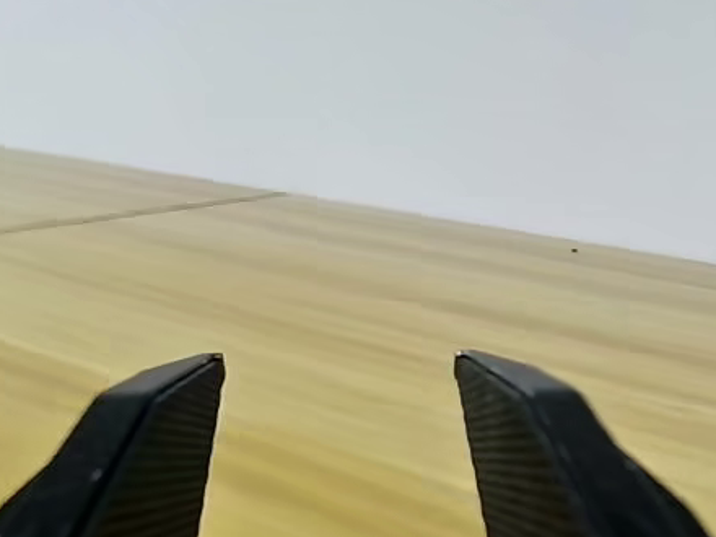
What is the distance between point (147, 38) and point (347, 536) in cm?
61.4

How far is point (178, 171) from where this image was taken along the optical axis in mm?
628

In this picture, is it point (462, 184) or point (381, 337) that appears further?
point (462, 184)

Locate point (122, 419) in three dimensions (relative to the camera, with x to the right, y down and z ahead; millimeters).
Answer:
(-32, 20, 63)

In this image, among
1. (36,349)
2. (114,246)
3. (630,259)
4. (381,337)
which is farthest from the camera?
(630,259)

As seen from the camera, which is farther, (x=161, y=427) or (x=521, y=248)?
(x=521, y=248)

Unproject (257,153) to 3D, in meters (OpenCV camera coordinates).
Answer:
(-0.123, -0.140, 0.608)

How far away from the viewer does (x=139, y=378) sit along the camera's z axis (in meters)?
0.075

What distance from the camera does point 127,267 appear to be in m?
0.317

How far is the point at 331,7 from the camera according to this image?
53.7 cm

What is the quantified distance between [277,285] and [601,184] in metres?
0.372

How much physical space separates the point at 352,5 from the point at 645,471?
55.4 centimetres

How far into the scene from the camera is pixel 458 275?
40.1 centimetres

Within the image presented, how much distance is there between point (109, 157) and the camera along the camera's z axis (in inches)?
24.91

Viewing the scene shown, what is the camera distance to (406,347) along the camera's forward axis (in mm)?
261

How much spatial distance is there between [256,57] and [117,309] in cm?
40.7

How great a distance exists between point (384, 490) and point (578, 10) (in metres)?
0.492

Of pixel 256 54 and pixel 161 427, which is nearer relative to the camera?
pixel 161 427

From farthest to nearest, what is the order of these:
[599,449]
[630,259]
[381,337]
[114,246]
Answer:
[630,259]
[114,246]
[381,337]
[599,449]

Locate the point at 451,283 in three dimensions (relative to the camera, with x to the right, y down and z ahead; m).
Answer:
(0.070, 0.012, 0.379)

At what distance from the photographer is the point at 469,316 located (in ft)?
1.045

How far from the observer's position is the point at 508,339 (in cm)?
29.4

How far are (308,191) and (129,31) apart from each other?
0.905 ft
